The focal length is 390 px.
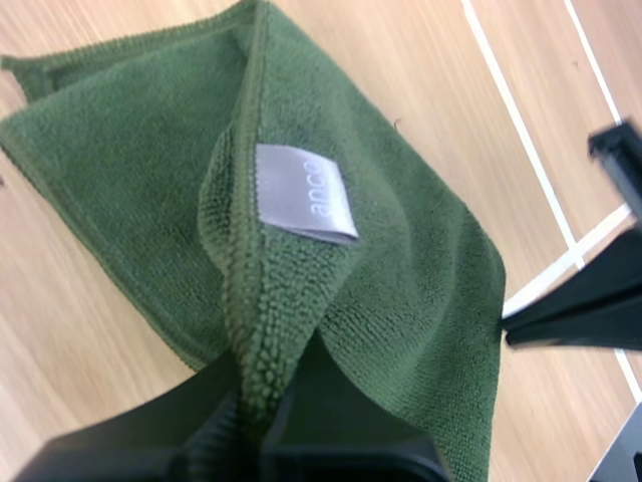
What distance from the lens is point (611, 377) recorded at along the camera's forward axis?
31.7cm

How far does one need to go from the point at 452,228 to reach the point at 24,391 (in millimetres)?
209

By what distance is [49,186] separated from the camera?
0.14 meters

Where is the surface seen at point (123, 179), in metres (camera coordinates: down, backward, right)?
(-0.023, -0.150, -0.079)

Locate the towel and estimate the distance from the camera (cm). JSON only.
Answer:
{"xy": [120, 151], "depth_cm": 15.0}

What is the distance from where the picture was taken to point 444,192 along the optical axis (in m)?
0.24

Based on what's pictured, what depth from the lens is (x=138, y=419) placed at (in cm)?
6.0

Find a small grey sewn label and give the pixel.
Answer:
[305,194]

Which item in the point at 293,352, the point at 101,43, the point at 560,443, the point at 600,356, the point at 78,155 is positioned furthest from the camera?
the point at 600,356

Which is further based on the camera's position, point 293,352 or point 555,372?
point 555,372

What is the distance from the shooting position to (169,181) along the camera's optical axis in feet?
0.51

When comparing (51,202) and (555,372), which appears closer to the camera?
(51,202)

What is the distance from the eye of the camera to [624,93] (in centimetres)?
40.1

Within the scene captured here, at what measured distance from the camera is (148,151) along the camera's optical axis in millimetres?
155

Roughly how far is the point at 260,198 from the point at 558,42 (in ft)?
1.23

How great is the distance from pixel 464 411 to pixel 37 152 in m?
0.20

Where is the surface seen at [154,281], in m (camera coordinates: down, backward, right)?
(0.017, -0.149, -0.066)

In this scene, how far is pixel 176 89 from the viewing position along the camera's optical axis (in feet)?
0.53

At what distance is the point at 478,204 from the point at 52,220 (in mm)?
243
